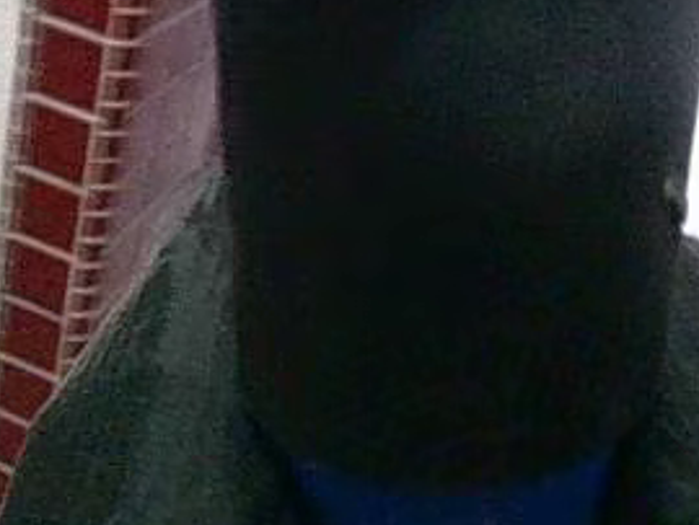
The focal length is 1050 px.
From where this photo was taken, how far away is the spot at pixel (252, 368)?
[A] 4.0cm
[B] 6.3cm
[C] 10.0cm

[B]

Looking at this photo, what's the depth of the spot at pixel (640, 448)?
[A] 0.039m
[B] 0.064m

[B]

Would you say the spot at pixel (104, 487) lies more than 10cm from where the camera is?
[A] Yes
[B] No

[B]

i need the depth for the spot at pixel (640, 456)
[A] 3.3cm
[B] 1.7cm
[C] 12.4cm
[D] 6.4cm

[D]

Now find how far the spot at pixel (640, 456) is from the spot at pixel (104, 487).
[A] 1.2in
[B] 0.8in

[A]

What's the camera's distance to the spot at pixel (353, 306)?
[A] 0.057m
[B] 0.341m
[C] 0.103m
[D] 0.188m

[A]

